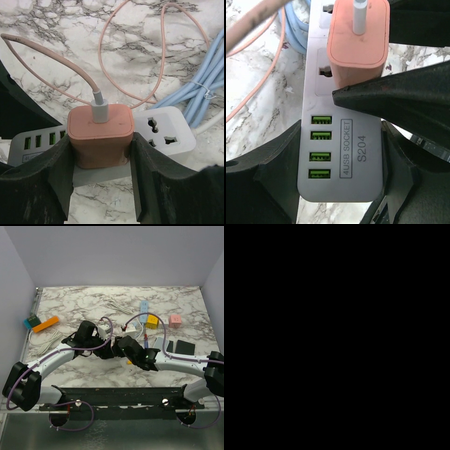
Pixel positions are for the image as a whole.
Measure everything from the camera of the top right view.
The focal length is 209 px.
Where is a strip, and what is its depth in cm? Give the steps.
Pixel: (341, 144)
Edge pixels: (346, 119), (346, 178)
Size in the image = 178 - 119 = 59 px
Actual size ≈ 3.3 cm
Distance = focal length · actual size / size in the image = 209 · 3.3 / 59 = 11.7 cm
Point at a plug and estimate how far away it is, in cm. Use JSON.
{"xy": [357, 38], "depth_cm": 9.4}
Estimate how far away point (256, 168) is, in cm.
7.1
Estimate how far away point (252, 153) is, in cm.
8.8
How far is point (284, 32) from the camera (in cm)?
21.5
